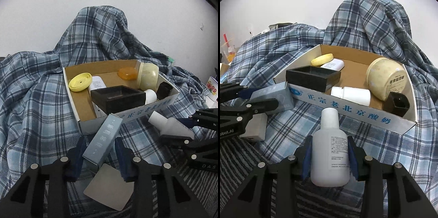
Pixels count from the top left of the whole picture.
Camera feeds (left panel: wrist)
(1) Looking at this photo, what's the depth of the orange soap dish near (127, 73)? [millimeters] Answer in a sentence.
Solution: The range from the camera to the orange soap dish near (127, 73) is 278 mm.
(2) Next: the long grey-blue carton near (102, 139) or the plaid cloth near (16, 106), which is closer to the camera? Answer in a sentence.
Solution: Of the long grey-blue carton near (102, 139) and the plaid cloth near (16, 106), the shallower in depth is the long grey-blue carton.
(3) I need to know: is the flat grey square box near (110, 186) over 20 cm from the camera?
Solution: No
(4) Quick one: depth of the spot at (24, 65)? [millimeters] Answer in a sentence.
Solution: The spot at (24, 65) lies at roughly 198 mm from the camera.
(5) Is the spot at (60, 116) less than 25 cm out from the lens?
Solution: Yes
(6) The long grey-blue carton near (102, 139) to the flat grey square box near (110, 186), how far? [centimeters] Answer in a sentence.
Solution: The distance from the long grey-blue carton near (102, 139) to the flat grey square box near (110, 186) is 5.5 cm.
